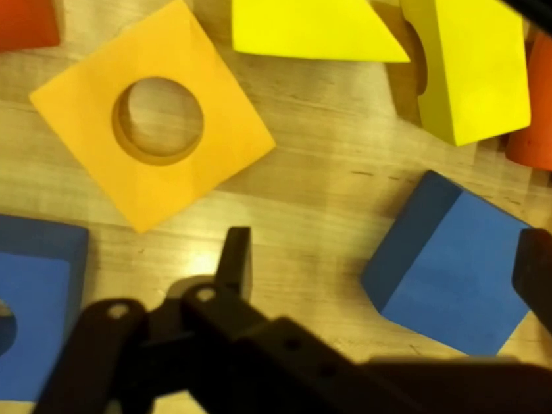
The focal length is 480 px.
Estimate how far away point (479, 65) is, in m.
0.209
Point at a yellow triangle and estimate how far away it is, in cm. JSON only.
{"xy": [302, 14], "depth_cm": 19.2}
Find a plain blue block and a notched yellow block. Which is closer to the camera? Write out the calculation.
Plain blue block: at (459, 278), depth ≈ 24.4 cm
Notched yellow block: at (483, 60), depth ≈ 20.8 cm
Comparison: 20.8 < 24.4
Answer: notched yellow block
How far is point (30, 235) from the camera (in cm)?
21.9
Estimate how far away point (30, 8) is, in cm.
18.1
